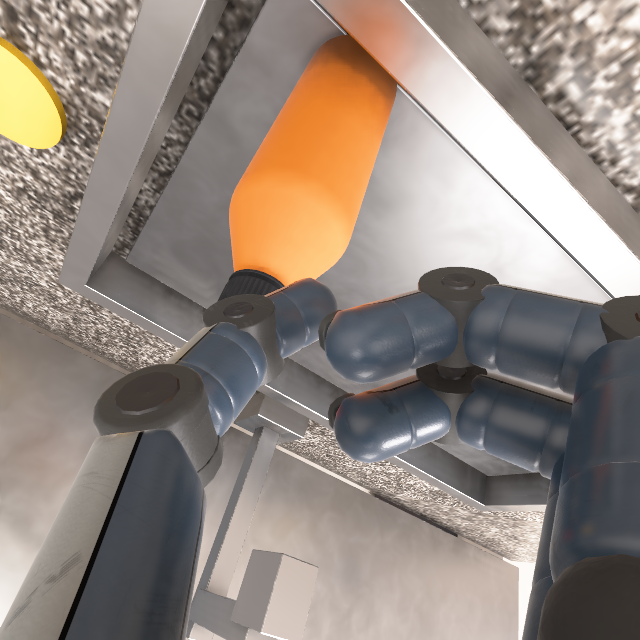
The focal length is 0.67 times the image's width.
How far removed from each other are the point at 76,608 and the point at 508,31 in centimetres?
31.9

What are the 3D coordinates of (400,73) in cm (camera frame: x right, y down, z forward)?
(4.3, -13.2, 23.1)

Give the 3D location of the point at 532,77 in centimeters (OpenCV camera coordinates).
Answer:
(13.2, -15.1, 27.0)

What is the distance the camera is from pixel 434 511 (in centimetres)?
112.3

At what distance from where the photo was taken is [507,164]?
25.6 centimetres

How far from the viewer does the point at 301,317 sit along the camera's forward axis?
11.4 centimetres

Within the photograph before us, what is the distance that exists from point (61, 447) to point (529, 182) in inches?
31.54

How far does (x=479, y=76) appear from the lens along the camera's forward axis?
0.746ft

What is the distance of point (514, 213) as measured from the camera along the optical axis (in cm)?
33.4

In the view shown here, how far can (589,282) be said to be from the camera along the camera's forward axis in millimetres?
369

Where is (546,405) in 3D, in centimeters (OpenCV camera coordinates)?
(4.6, 1.7, 8.8)

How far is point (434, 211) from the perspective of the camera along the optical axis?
0.352 metres

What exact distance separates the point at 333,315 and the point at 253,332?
0.024 meters

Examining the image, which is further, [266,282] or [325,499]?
[325,499]

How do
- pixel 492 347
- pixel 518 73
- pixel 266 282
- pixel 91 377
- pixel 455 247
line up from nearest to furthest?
pixel 492 347 < pixel 266 282 < pixel 518 73 < pixel 455 247 < pixel 91 377

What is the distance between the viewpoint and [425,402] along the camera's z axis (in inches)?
3.76

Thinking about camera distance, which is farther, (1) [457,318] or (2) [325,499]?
(2) [325,499]

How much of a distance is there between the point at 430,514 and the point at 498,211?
40.59 inches

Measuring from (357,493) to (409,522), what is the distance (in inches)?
7.19

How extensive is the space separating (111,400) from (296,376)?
0.566 metres

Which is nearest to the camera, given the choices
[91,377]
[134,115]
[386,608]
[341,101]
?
[341,101]

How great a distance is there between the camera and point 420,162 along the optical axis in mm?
320

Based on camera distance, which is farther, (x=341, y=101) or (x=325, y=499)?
(x=325, y=499)
